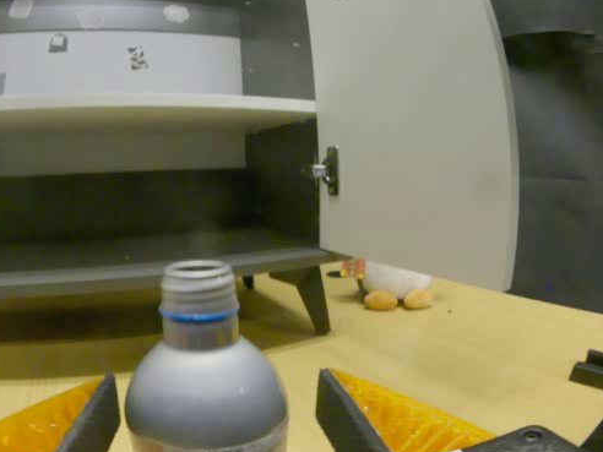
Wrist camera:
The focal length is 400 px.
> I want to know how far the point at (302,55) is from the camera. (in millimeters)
About 474 millimeters
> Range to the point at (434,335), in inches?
About 20.5 inches
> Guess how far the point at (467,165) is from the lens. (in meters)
About 0.291 meters
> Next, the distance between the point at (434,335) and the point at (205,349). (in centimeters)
About 47.3 centimeters
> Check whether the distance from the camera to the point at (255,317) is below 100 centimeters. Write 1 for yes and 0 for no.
1
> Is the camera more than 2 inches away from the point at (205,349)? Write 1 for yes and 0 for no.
1
